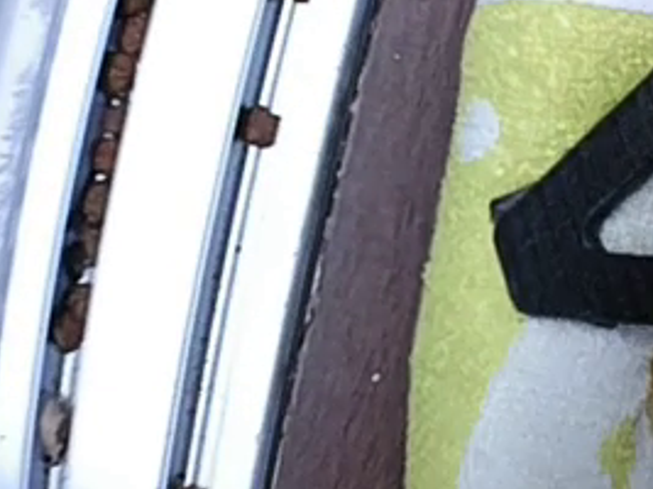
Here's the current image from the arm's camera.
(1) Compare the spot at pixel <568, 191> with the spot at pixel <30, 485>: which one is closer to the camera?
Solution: The spot at pixel <568, 191>
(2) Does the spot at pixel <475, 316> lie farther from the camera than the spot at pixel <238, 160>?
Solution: Nope
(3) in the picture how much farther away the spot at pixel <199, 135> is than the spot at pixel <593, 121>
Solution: ~3.9 cm
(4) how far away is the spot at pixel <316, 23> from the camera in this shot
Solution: ~15.6 cm
